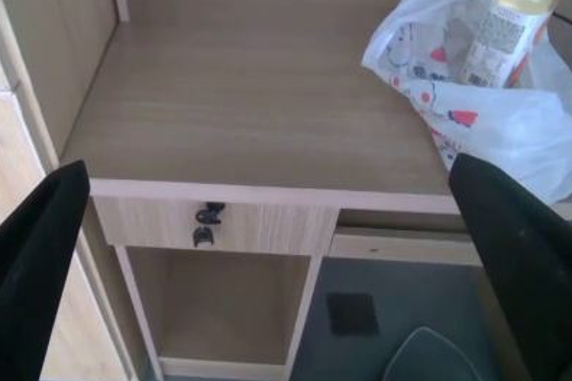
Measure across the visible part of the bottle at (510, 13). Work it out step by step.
Physical size ≈ 6.2 cm
Edge pixels: (491, 5), (544, 29)
Size in the image = √((544 - 491)² + (29 - 5)²) = 58 px
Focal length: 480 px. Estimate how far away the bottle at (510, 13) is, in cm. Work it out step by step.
Distance = focal length · physical size / size in the image = 480 · 6.2 / 58 = 51.3 cm
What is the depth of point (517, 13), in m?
0.503
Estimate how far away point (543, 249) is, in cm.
9.2
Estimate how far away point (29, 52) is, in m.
0.422
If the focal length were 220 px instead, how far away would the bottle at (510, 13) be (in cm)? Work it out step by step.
Distance = focal length · physical size / size in the image = 220 · 6.2 / 58 = 23.5 cm
